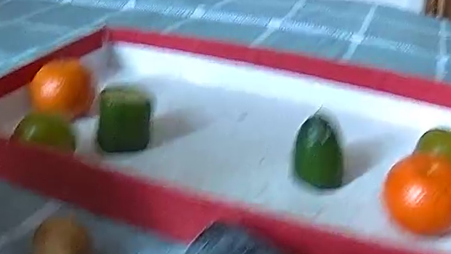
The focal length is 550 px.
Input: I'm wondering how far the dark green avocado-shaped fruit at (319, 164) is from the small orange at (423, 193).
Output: Best guess: 61 millimeters.
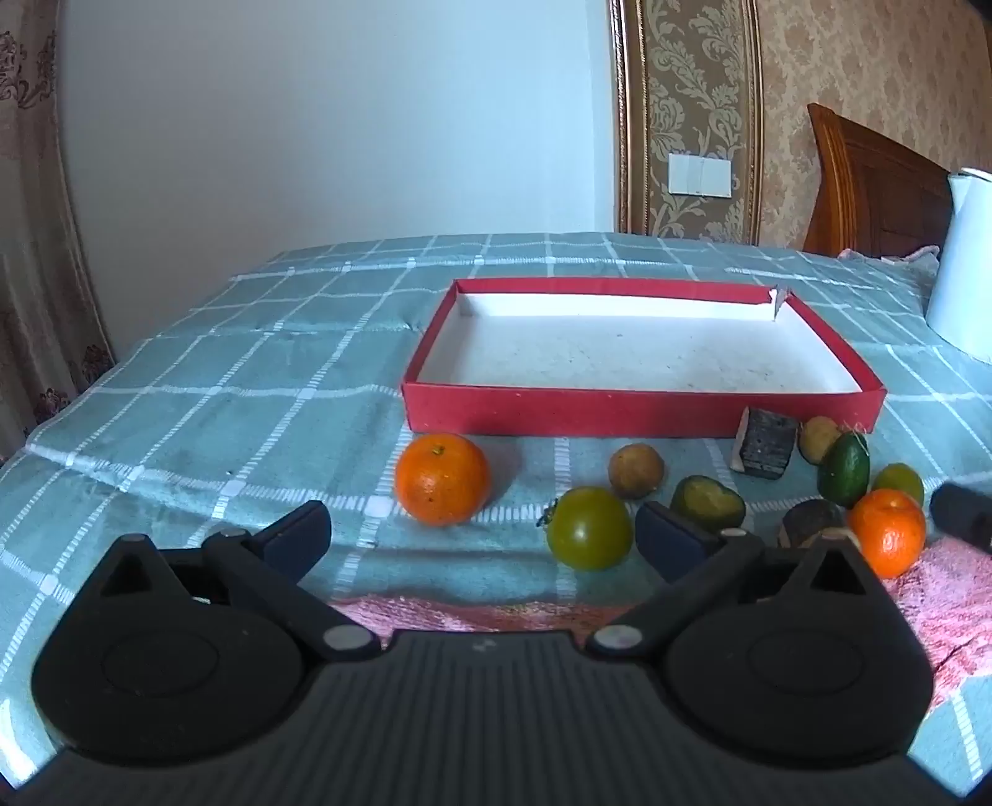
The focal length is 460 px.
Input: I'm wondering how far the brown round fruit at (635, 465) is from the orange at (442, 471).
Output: Best guess: 89 millimeters.
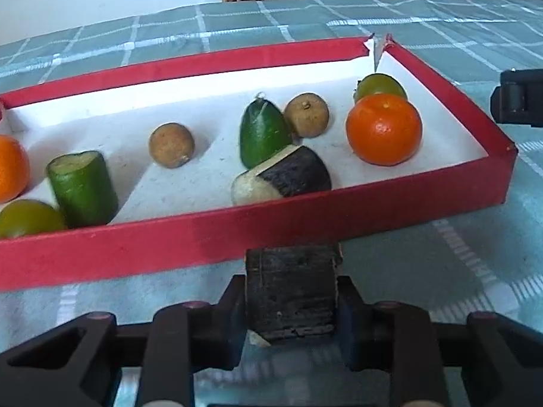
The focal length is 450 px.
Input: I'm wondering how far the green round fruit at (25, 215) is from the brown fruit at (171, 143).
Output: Best guess: 94 millimeters.
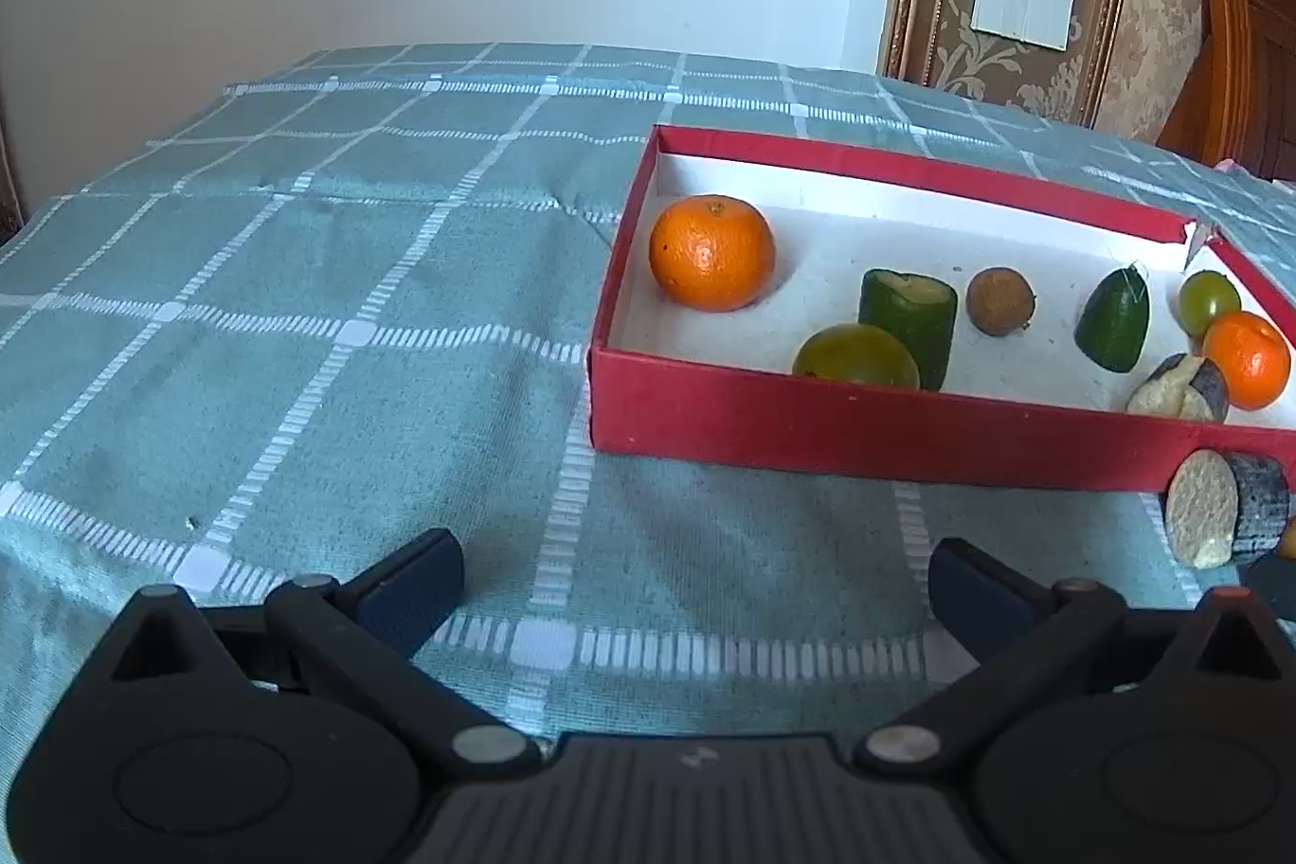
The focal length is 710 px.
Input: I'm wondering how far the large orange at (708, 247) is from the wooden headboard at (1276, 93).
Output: Best guess: 1356 millimeters.
